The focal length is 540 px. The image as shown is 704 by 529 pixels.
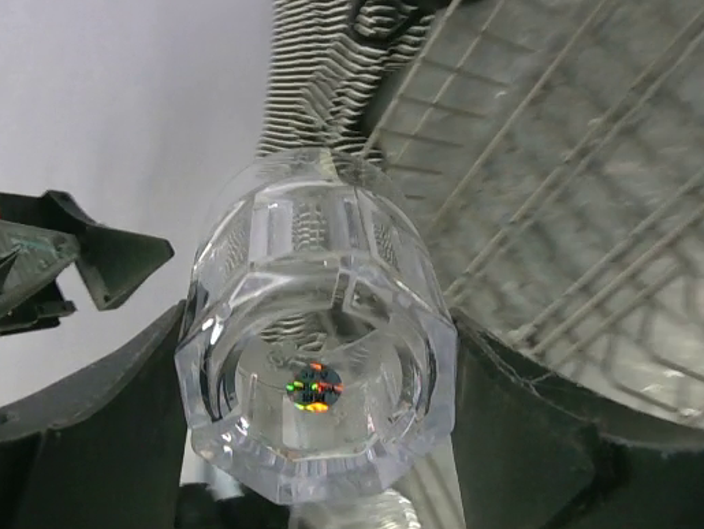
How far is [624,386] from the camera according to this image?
34.4cm

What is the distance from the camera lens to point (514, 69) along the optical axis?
41.7 centimetres

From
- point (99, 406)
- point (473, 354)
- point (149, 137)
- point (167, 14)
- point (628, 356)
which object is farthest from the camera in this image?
point (149, 137)

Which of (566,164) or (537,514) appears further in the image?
(566,164)

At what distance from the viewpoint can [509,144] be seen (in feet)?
1.375

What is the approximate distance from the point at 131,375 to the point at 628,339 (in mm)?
329

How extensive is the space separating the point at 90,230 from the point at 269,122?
0.400m

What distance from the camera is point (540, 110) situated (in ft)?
1.306

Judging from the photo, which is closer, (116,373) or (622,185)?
(116,373)

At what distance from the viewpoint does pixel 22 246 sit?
0.278m

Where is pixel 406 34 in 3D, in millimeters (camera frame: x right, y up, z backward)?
(50, 212, -494)

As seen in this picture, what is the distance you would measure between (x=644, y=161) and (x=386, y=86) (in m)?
0.269

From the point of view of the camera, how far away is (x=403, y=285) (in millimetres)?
118

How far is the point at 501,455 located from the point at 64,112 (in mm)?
726

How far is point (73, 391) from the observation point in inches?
3.37

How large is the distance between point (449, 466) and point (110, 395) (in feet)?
1.385

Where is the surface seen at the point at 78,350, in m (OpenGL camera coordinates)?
(-0.419, -0.132, -0.794)

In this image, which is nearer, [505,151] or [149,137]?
[505,151]

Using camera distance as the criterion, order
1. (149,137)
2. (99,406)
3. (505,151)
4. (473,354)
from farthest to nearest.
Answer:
(149,137) > (505,151) > (473,354) > (99,406)

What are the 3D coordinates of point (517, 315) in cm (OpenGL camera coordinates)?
(12.4, -3.8, -40.9)

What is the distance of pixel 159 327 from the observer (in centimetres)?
12.4

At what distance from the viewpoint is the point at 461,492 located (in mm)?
123

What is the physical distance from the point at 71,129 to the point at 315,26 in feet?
1.116
